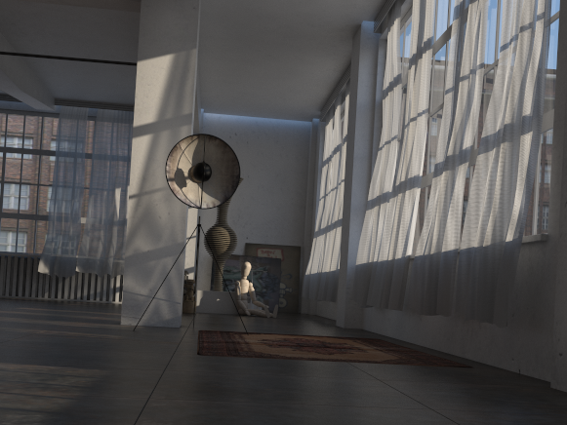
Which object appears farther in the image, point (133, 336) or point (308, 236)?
point (308, 236)

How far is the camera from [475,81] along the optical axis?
6701 mm

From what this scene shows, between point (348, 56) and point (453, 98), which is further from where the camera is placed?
point (348, 56)

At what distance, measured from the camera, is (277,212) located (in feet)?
59.1

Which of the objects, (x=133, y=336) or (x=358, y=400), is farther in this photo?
(x=133, y=336)

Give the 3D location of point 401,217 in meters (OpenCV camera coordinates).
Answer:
(1.17, 0.05, 8.53)

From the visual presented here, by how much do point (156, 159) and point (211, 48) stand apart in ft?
14.9

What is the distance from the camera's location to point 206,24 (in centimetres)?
1196

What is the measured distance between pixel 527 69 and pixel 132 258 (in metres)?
4.74

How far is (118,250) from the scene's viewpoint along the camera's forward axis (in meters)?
17.0

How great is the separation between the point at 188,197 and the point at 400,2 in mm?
3543

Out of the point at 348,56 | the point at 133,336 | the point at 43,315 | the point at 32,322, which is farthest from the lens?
the point at 348,56

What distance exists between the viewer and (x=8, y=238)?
17.5m

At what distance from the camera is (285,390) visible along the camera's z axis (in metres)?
3.75

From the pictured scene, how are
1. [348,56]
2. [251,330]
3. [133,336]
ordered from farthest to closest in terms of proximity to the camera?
1. [348,56]
2. [251,330]
3. [133,336]

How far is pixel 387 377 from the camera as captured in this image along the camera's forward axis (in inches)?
181

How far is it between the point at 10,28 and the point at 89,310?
4202 mm

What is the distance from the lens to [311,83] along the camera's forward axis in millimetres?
14786

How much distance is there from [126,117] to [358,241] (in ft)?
26.2

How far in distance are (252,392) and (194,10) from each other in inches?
246

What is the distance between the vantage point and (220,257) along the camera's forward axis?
14613mm

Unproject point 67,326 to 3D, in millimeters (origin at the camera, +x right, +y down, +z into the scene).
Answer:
(-1979, 1049, 8013)

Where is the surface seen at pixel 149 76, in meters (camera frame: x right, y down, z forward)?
(-1.36, -1.38, 9.04)
